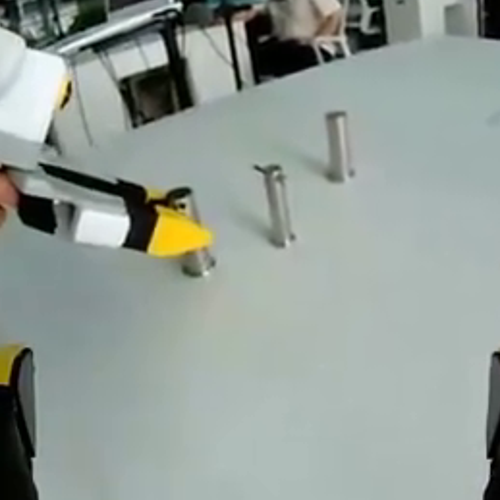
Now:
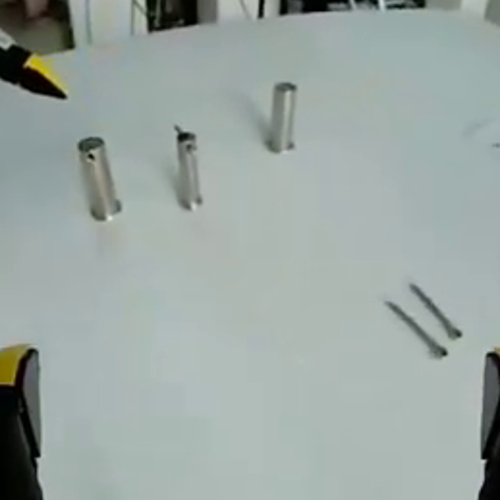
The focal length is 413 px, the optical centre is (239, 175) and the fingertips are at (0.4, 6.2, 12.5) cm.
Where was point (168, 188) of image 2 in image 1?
[255, 233]
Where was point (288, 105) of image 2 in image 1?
[342, 132]
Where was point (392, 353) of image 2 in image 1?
out of view
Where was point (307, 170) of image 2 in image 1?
[375, 188]
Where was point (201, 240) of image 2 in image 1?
[311, 267]
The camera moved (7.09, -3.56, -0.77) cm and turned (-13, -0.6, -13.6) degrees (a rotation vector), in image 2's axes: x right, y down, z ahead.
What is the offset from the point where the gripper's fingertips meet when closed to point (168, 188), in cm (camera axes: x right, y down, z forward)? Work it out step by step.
Match in image 1: (255, 233)
Lens distortion: small
Without the rotation = (255, 233) rotated by (13, 0.6, 13.6) degrees = (256, 142)
Disparity in x = 256 - 168 = 88 px
Pixels from centre = 256 - 239 = 17 px
Depth = (focal length * move right - pixels from centre * move ahead) / disparity = (413 * 7.09 - 17 * (-0.77)) / 88 = (2928.17 - (-13.09)) / 88 = 2941.26 / 88 = 33.4 cm
Right of the camera = (x - centre x) * depth / focal length = (168 - 239) * 33.4 / 413 = -5.7 cm
Down from the camera = (y - centre y) * depth / focal length = (188 - 175) * 33.4 / 413 = 1.1 cm
From the fingertips = (right, down, depth) - fingertips = (-5.7, 1.1, 33.4) - (0.4, 6.2, 12.5) = (-6.1, -5.1, 20.9) cm
If I closed now, would that point be between the fingertips? no
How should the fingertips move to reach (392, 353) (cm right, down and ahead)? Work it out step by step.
Match in image 1: out of view, so can't triangulate
Estimated depth: about 21.8 cm
Right of the camera: about 9.2 cm
Down from the camera: about 10.6 cm
From the fingertips = (right, down, depth) - fingertips = (9.2, 10.6, 21.8) - (0.4, 6.2, 12.5) = (8.8, 4.4, 9.3) cm
If I closed now, would that point be between the fingertips? no
